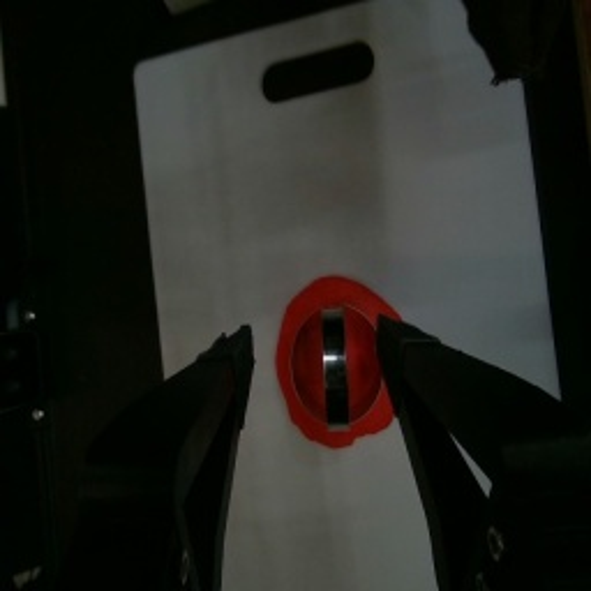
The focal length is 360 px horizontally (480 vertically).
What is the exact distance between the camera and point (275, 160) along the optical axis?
0.255 metres

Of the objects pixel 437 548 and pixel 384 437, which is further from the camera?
pixel 384 437

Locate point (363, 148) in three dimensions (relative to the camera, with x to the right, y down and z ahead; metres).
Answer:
(0.049, -0.076, 0.249)

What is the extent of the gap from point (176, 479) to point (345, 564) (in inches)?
8.65

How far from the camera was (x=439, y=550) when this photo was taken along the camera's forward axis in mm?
101

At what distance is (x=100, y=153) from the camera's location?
267mm

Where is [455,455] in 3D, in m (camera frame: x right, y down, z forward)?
(0.050, 0.037, 0.110)

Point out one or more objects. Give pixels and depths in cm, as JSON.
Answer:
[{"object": "cutter", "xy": [335, 372], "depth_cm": 19.2}]

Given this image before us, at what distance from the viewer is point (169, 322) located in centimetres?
26.2

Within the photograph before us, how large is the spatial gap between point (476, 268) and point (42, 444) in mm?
329

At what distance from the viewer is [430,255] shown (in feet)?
0.804

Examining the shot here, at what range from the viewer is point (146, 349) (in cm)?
26.4

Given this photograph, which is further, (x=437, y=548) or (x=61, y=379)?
(x=61, y=379)

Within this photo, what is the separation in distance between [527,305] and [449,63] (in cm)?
13.4

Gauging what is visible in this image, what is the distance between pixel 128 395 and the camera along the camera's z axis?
0.265 m

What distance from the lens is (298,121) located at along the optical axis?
0.831 ft

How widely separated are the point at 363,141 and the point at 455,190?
67 mm
